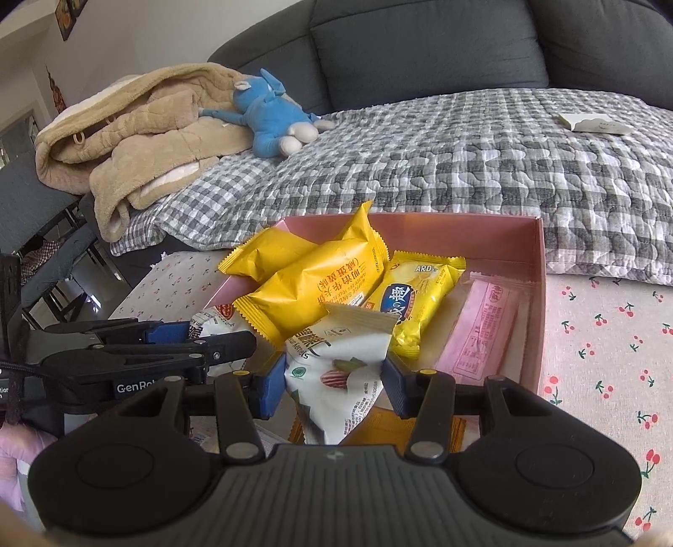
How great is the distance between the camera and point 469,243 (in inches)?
9.15

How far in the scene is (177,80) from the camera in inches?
28.27

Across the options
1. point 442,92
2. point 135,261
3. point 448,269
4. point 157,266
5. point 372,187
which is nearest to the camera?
point 448,269

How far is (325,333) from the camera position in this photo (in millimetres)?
140

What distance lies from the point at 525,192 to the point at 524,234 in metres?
0.048

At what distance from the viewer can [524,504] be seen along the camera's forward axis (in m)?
0.036

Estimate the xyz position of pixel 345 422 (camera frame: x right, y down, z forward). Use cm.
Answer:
(0.5, 5.7, 12.3)

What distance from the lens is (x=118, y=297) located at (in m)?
1.768

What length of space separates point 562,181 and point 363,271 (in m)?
0.190

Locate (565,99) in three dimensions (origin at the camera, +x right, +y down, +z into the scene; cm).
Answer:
(40.3, -32.5, 35.8)

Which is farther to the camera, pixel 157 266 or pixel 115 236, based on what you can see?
pixel 115 236

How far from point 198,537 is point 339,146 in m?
0.506

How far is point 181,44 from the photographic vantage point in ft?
3.350

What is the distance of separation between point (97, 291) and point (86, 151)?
1596mm

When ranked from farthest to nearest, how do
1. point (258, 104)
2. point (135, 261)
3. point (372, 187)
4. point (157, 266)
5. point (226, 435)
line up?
point (135, 261) > point (258, 104) > point (157, 266) > point (372, 187) > point (226, 435)

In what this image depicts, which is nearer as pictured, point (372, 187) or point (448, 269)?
point (448, 269)

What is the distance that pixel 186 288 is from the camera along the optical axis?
0.404 meters

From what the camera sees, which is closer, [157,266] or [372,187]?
[372,187]

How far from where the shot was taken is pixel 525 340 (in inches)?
6.70

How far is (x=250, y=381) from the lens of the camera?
0.097 metres

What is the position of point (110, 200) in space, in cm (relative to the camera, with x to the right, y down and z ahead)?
(-53.6, -20.5, 59.0)

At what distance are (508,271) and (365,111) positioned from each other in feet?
1.745

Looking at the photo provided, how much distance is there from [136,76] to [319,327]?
116.5 cm
